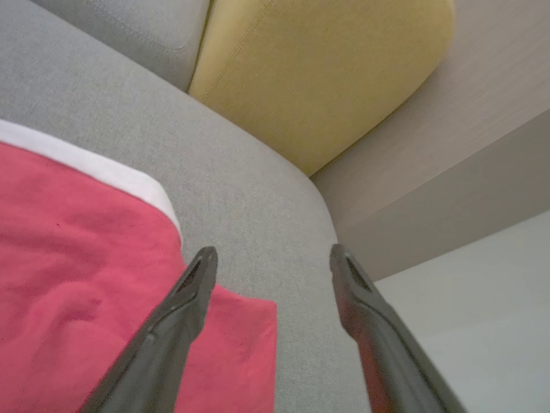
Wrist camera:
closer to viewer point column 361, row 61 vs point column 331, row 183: point column 361, row 61
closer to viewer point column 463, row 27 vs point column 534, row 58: point column 534, row 58
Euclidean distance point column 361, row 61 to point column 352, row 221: 26.4 cm
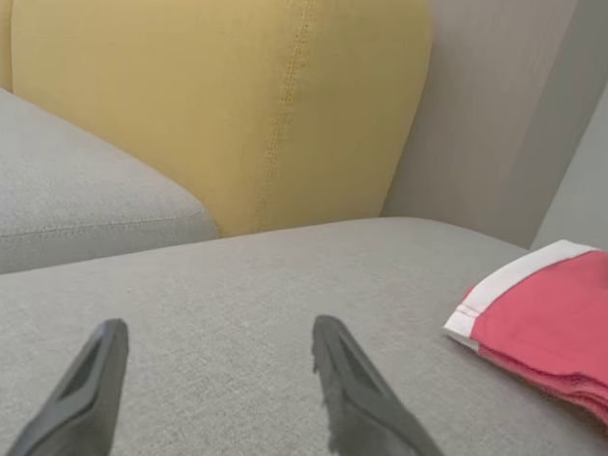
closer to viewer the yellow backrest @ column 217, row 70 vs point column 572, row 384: point column 572, row 384
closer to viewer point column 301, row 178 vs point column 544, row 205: point column 301, row 178
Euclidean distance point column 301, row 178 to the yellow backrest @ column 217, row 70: 18.5 cm
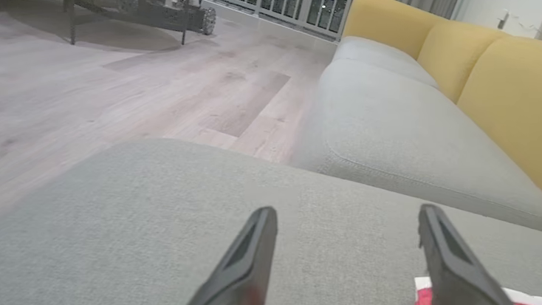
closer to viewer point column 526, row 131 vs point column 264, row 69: point column 526, row 131
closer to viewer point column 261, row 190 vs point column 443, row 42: point column 261, row 190
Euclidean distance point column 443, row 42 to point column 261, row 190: 214.5 cm
